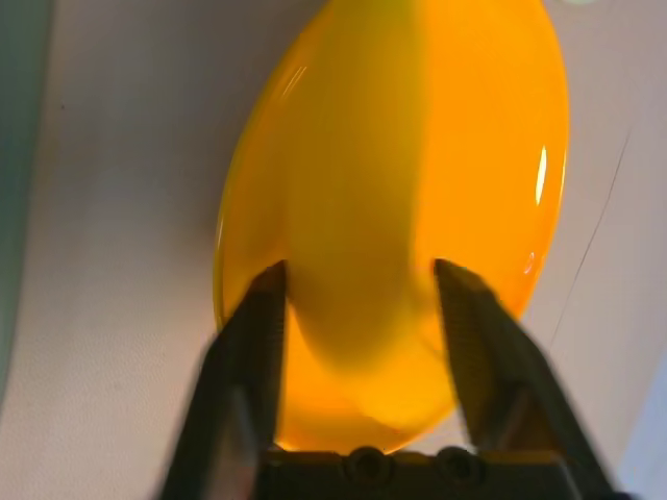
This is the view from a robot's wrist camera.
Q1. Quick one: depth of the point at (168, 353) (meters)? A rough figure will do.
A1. 0.12 m

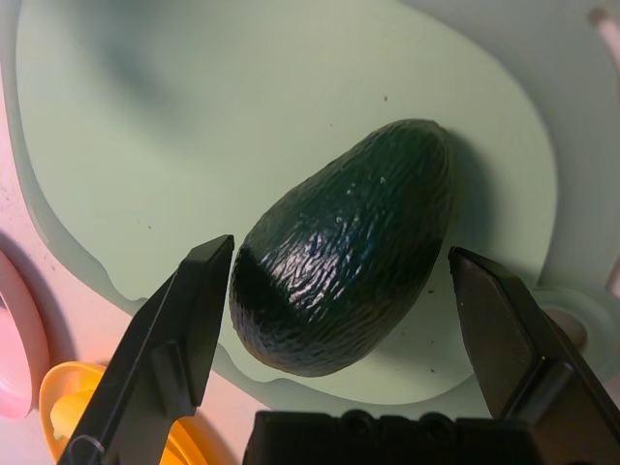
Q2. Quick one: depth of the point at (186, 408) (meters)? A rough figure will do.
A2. 0.09 m

